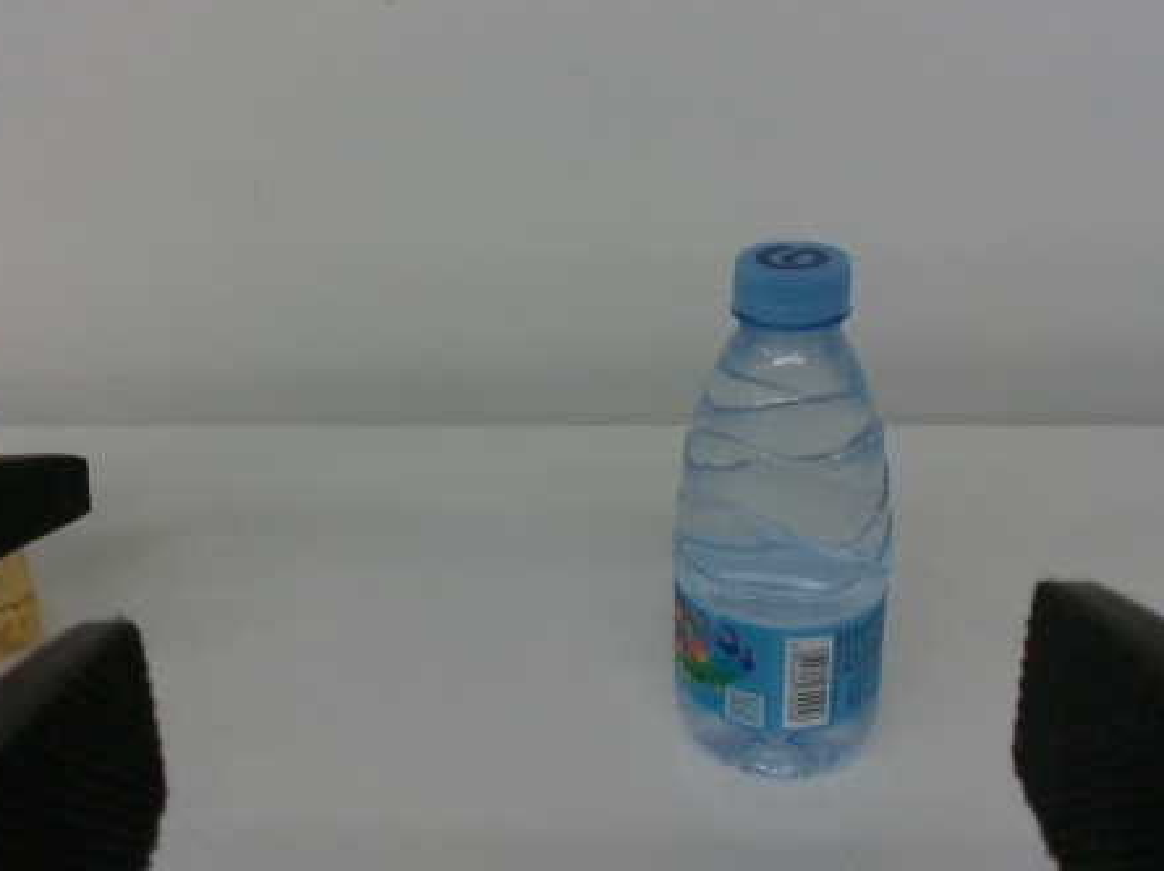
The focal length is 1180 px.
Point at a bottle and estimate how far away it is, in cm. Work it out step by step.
Location: (783, 503)
Endpoints: (783, 244), (783, 775)
Apparent size = 775 − 244 = 531 px
Actual size ≈ 16.3 cm
Distance from the camera = focal length × actual size / apparent size = 1180 × 16.3 / 531 = 36.2 cm
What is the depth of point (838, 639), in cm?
34.2
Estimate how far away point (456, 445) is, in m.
0.60
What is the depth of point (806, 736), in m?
0.36
